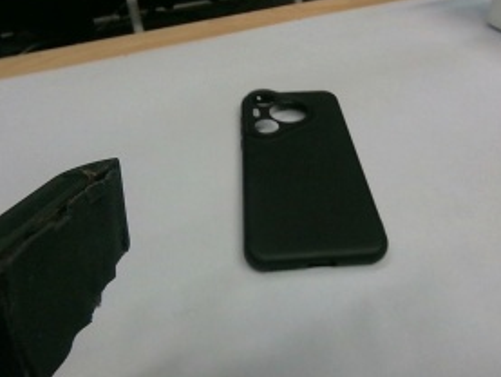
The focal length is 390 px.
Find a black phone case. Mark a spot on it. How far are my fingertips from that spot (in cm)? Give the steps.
Where the fingertips would meet: pixel (315, 187), depth ≈ 11.4 cm
Black phone case: pixel (308, 182), depth ≈ 24.4 cm
Ahead = object depth - fingertip depth = 24.4 - 11.4 = 13.0 cm
Right of the fingertips ≈ 0.7 cm
Down from the fingertips ≈ 0.5 cm
Distance = sqrt(ahead^2 + right^2 + down^2) = sqrt(13.0^2 + 0.7^2 + 0.5^2) = 13.0 cm
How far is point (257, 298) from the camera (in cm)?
19.5
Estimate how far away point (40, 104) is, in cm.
32.3
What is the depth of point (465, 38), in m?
0.427
